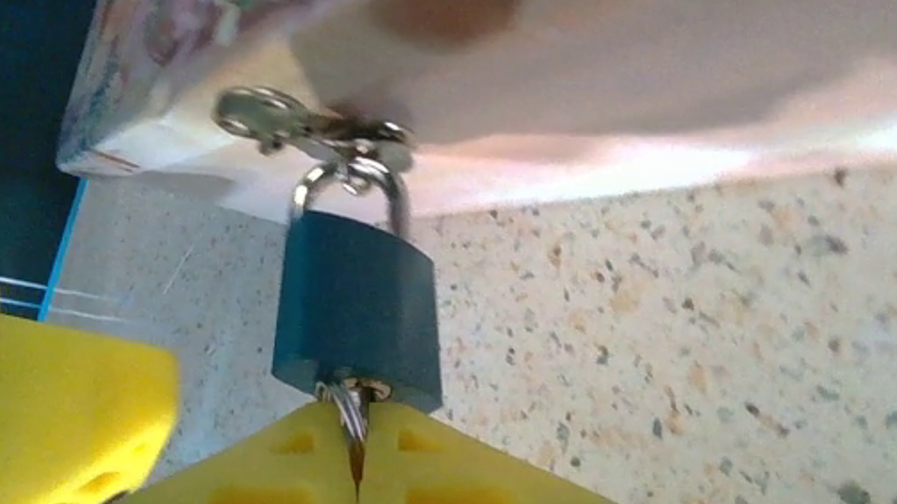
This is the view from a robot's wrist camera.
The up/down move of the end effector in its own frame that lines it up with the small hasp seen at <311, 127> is 2.6 centimetres up.
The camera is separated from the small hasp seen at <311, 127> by 12.5 centimetres.
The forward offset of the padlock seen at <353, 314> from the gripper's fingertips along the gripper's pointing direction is 0.8 centimetres.
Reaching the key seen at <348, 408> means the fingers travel 0.2 centimetres left, 0.8 centimetres up and 0.1 centimetres back.
